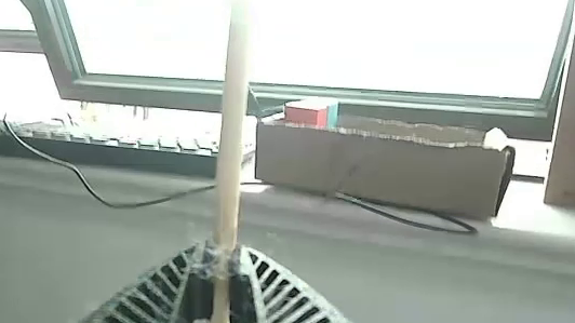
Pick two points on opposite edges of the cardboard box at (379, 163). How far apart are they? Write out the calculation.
Real size ≈ 18.2 cm
Edges: (256, 153), (510, 175)
Size in the image = √((510 − 256)² + (175 − 153)²) = 255 px
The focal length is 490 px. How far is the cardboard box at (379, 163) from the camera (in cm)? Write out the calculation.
Depth = focal length × real size ÷ size in the image = 490 × 18.2 ÷ 255 = 35.0 cm
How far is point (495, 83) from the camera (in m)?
0.685
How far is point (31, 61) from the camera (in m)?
1.083
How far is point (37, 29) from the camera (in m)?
0.859
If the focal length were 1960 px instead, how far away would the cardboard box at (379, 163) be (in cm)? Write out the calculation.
Depth = focal length × real size ÷ size in the image = 1960 × 18.2 ÷ 255 = 139.9 cm
